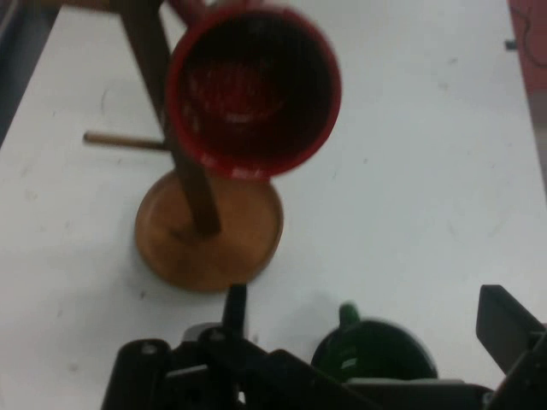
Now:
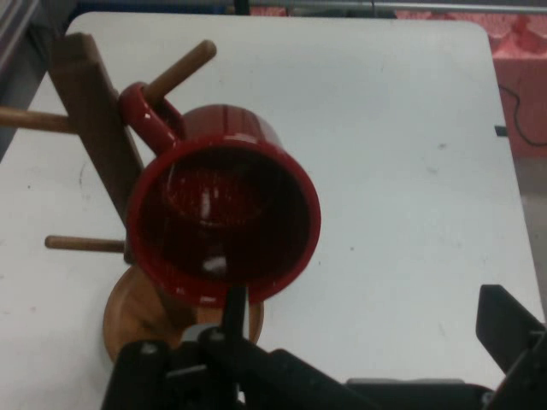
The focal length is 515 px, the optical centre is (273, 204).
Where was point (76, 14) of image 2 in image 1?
out of view
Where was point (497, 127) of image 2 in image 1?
[506, 42]
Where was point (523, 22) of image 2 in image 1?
out of view
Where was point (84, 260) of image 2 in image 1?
[111, 179]
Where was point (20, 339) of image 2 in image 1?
[57, 249]
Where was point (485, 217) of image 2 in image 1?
[494, 126]
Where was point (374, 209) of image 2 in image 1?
[387, 123]
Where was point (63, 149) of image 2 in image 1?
[83, 77]
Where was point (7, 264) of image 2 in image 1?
[39, 184]
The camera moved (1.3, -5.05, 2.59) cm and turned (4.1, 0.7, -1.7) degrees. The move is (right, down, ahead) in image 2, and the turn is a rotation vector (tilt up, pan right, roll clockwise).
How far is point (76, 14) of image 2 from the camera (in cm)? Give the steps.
In image 1: out of view, so can't triangulate
Estimated depth ≈ 100.2 cm
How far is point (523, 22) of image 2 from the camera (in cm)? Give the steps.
In image 1: out of view, so can't triangulate
Estimated depth ≈ 108.9 cm
